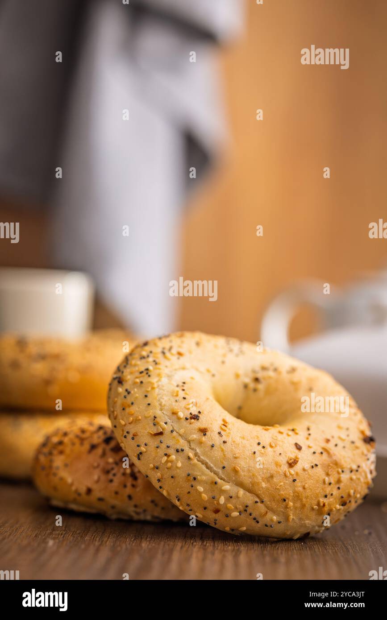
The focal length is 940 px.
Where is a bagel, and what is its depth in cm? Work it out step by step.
Position in the image: (240, 435)
Opposite edges: (113, 375), (364, 494)
Size in the image = sqrt((364 - 113)**2 + (494 - 375)**2) = 278 px
Actual size ~ 11.0 cm
Depth = focal length * actual size / size in the image = 940 * 11.0 / 278 = 37.2 cm
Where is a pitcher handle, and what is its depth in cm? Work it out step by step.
Position in the image: (288, 312)
Opposite edges: (262, 343), (315, 281)
Size in the image = sqrt((315 - 262)**2 + (343 - 281)**2) = 82 px
Actual size ~ 4.3 cm
Depth = focal length * actual size / size in the image = 940 * 4.3 / 82 = 49.3 cm
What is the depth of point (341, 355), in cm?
43.6
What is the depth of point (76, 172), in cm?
66.8
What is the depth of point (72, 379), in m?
0.449
